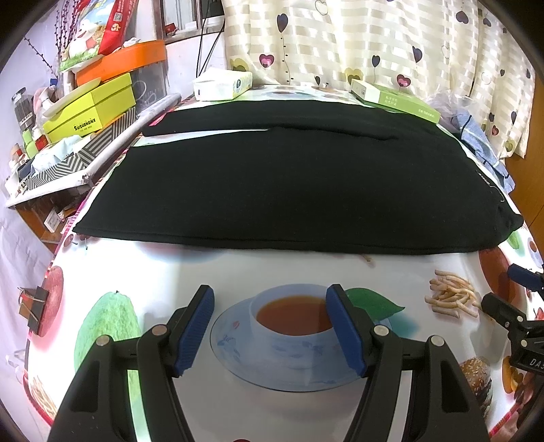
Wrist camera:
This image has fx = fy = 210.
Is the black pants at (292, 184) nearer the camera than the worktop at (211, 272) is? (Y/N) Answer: N
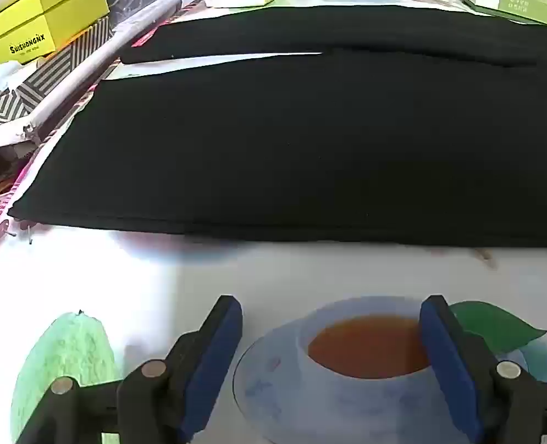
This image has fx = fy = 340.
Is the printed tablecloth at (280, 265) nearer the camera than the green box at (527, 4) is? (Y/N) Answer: Y
